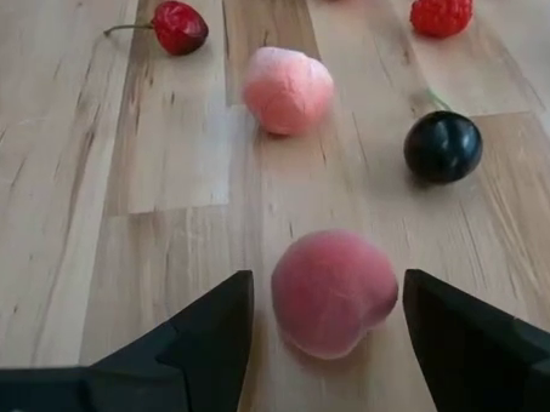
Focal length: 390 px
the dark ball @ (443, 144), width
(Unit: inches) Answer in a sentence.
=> The width of the dark ball @ (443, 144) is 1.0 in.
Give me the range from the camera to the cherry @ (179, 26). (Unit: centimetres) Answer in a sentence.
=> The distance from the camera to the cherry @ (179, 26) is 17.0 cm.
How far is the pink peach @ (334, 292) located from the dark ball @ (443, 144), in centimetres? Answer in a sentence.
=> The dark ball @ (443, 144) lies at a distance from the pink peach @ (334, 292) of about 6.5 cm.
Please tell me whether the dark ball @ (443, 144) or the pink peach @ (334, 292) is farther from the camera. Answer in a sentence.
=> For the dark ball @ (443, 144) versus the pink peach @ (334, 292), the deeper object is the dark ball.
